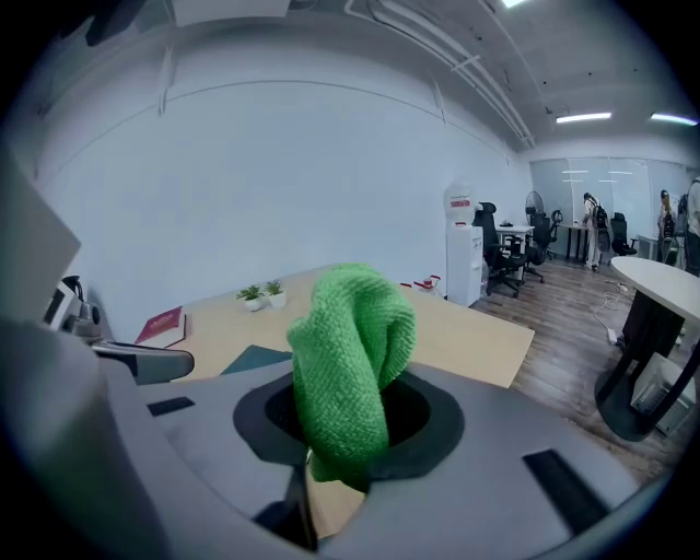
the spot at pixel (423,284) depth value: 1.20 m
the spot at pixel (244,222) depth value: 0.86 m
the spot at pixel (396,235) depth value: 1.32 m
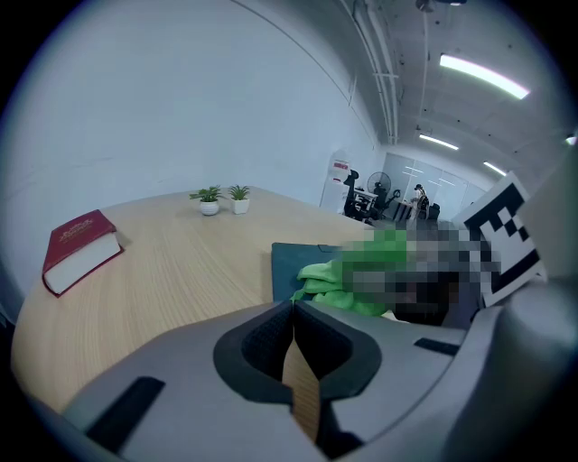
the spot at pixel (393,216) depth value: 3.87 m
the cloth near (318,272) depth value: 0.17 m
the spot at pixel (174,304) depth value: 0.13 m
